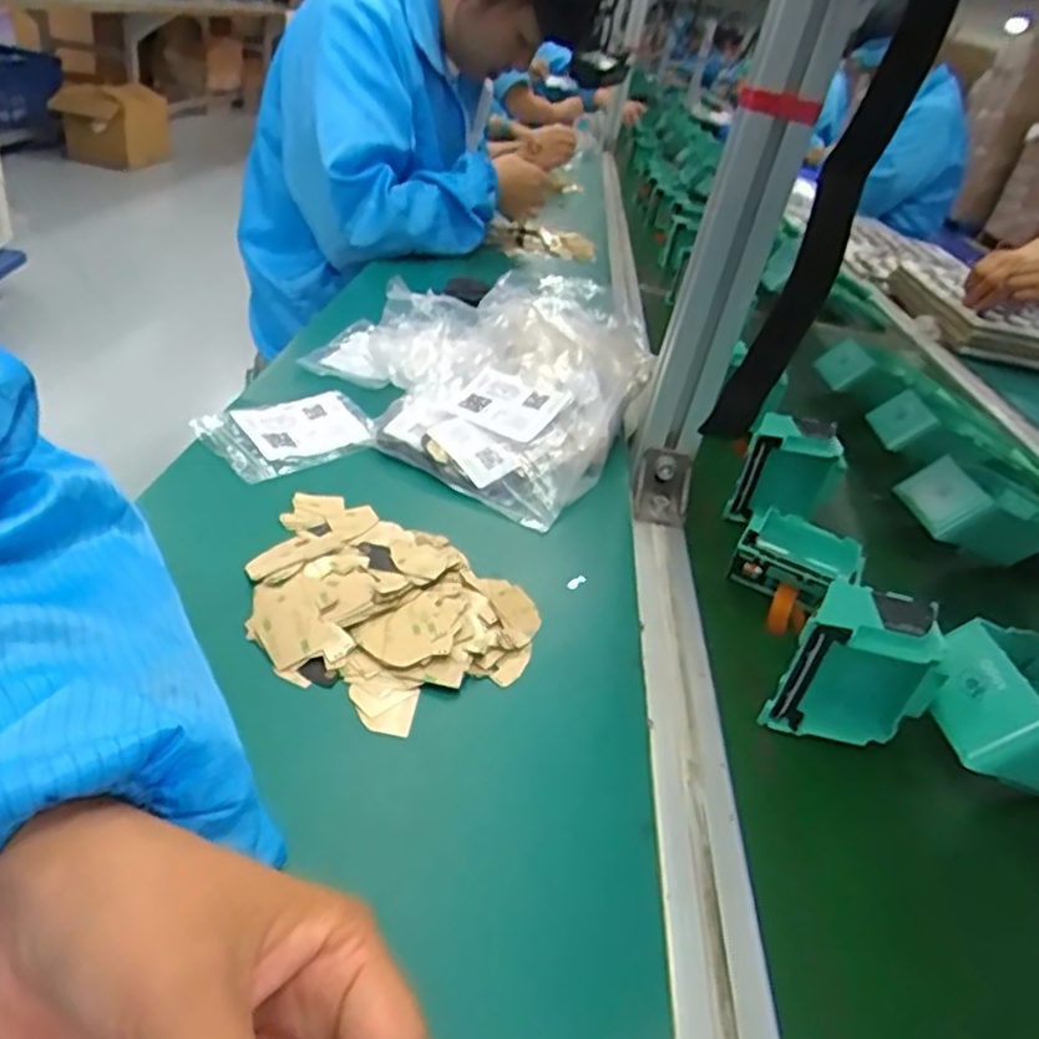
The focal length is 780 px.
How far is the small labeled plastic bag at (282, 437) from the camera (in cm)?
54.3
